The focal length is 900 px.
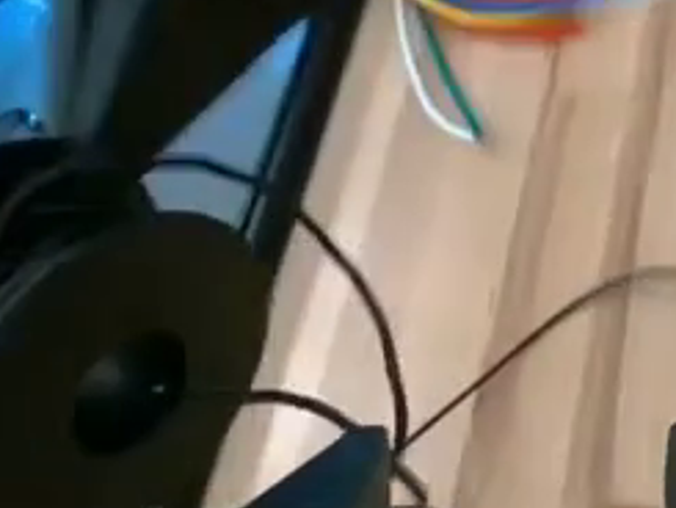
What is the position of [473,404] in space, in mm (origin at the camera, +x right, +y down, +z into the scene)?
(51, 57, 332)

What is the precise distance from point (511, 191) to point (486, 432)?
0.109 m

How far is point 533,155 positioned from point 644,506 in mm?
165

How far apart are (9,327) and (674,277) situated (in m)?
0.230

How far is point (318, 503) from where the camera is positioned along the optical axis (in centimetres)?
8.1

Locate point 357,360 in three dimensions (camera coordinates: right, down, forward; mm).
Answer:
(9, 47, 389)

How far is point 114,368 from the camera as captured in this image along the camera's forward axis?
15.7 centimetres

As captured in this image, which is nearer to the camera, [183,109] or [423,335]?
[183,109]

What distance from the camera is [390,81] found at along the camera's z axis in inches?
18.95

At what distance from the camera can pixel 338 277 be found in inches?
16.82

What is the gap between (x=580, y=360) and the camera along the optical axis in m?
0.309

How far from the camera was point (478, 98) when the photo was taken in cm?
42.3

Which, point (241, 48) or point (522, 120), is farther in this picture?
point (522, 120)

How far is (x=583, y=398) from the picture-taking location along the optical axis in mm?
300

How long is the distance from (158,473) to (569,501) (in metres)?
0.164

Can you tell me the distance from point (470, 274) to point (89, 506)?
23.4cm

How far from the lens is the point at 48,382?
147mm

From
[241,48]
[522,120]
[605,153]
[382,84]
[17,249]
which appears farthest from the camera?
[382,84]

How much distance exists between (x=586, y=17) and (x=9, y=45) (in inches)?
155.97

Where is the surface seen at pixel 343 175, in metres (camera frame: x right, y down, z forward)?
(0.004, -0.040, 0.465)

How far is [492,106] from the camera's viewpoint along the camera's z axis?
16.27 inches

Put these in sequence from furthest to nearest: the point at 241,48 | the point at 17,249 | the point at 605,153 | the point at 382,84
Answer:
the point at 382,84
the point at 605,153
the point at 241,48
the point at 17,249

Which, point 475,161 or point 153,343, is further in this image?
point 475,161
